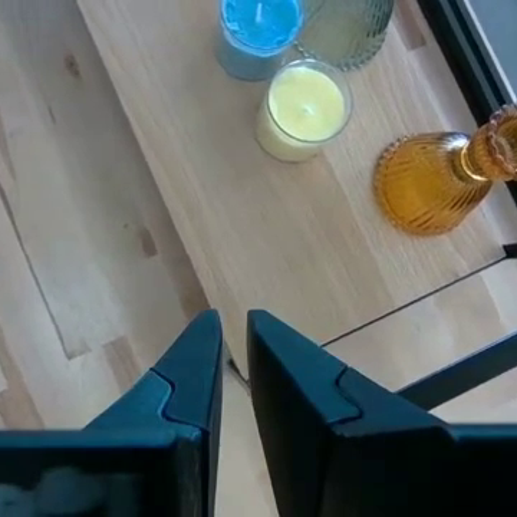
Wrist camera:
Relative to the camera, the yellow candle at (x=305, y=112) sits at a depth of 27.2 cm.
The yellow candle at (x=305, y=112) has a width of 4.9 cm.
